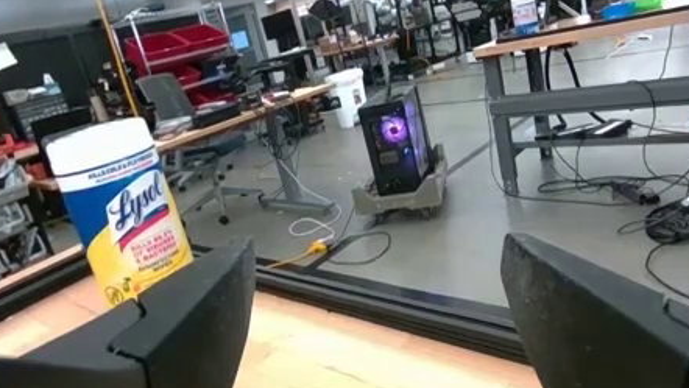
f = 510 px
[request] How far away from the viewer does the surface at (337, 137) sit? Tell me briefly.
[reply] Maybe 4.60 m.
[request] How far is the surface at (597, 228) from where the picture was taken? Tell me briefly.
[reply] 2.14 m, roughly.
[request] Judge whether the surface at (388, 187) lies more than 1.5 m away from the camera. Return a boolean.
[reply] True
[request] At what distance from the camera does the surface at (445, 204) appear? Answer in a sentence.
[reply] I'd estimate 2.71 m.
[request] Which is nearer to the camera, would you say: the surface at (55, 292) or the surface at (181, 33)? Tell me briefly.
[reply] Should be the surface at (55, 292).
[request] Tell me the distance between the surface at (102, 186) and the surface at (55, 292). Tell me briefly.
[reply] About 0.29 m apart.
